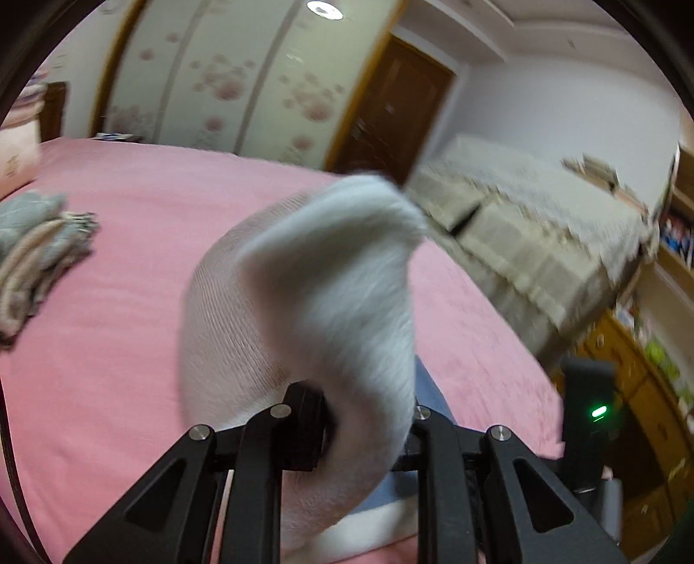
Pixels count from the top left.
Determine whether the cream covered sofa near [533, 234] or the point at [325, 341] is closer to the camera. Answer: point at [325, 341]
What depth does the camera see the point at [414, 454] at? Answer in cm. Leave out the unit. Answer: 6.6
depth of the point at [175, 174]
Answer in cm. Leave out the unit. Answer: 69.1
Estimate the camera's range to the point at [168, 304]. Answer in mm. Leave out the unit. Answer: 281
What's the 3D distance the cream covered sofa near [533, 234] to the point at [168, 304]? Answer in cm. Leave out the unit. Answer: 129.2
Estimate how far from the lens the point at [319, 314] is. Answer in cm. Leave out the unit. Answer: 7.8
